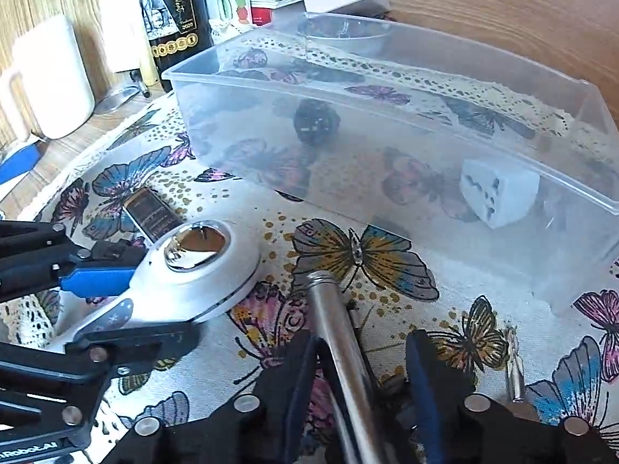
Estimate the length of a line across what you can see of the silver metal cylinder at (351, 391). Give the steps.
Real size ≈ 1.6 cm
Endpoints: (332, 398), (374, 384)
Size in the image = sqrt((374 - 332)^2 + (398 - 384)^2) = 44 px
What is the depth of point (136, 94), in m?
0.315
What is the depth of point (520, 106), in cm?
26.1
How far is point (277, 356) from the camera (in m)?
0.135
